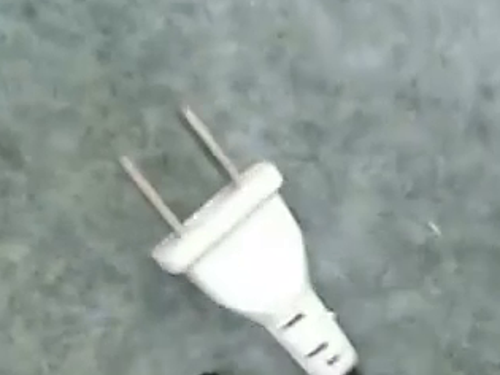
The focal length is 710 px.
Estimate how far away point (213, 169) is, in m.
0.124
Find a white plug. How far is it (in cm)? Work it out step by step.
Pixel: (240, 250)
Edges: (211, 297), (283, 201)
Apparent size = sqrt((283 - 211)^2 + (297 - 201)^2) = 120 px
Real size: about 1.9 cm
Distance from the camera = focal length * real size / apparent size = 710 * 1.9 / 120 = 11.2 cm
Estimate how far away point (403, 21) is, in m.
0.128
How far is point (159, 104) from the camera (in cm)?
12.0
